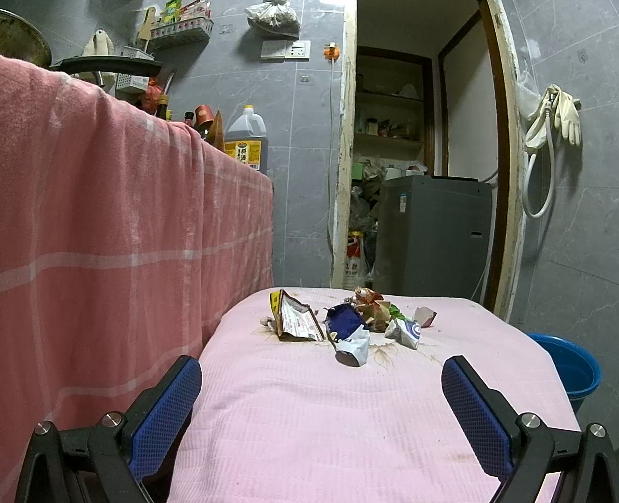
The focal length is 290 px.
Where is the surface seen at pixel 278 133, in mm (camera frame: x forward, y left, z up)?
(891, 104, 394)

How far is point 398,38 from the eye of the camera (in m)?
1.762

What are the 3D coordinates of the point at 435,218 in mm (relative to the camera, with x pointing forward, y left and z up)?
(1289, -605, 170)

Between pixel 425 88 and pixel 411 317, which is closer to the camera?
pixel 411 317

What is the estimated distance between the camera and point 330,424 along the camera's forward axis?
196 millimetres

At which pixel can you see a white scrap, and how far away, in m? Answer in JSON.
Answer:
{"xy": [355, 349], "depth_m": 0.277}

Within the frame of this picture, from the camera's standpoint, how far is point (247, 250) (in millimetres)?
584

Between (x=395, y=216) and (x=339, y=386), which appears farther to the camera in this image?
(x=395, y=216)

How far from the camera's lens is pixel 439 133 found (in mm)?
1966

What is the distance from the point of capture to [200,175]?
292 mm

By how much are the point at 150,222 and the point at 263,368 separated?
0.576 feet

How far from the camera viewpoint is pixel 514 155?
0.899 meters

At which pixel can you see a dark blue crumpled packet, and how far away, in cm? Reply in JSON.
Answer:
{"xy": [344, 318], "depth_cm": 34.9}

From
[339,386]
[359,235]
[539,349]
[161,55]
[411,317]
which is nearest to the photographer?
[339,386]

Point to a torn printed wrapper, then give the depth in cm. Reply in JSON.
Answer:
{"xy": [296, 323], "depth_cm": 33.5}

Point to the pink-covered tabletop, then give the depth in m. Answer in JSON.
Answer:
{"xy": [363, 428], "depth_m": 0.190}

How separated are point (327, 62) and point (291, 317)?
90.9 centimetres

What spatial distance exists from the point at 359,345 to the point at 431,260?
117.6 centimetres

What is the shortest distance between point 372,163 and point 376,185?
1.291ft

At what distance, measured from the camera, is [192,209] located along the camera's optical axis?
11.33 inches

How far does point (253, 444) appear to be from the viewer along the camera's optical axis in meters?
0.171
